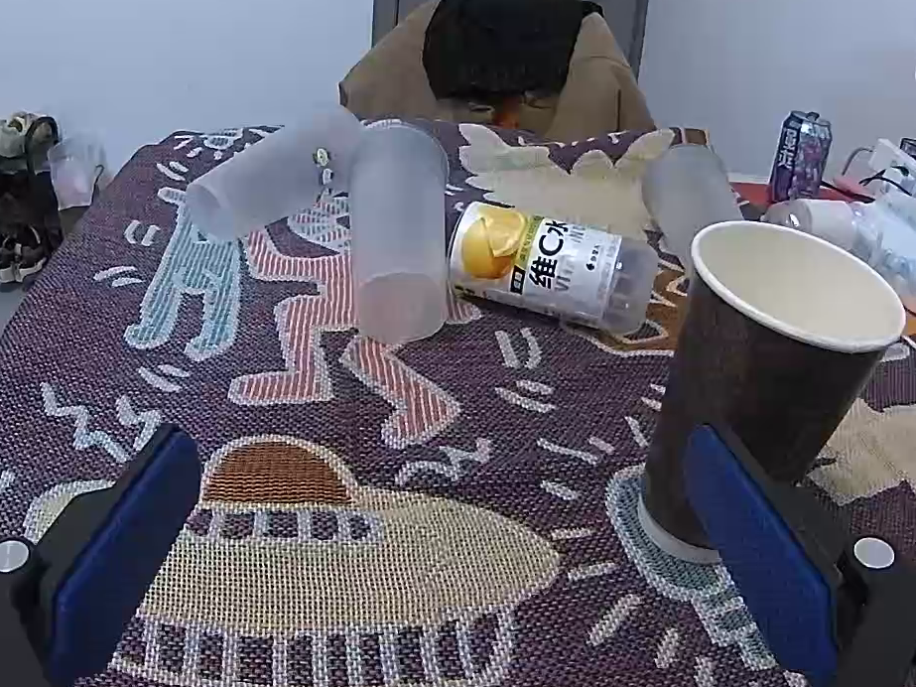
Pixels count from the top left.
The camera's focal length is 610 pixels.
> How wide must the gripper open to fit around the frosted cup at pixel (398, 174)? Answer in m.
0.060 m
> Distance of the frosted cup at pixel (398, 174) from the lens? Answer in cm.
44.6 cm
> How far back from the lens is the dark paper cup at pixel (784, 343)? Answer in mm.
166 mm
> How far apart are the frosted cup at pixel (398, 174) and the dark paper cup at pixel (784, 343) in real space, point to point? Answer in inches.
12.7 in
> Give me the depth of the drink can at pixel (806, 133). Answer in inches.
23.9 in
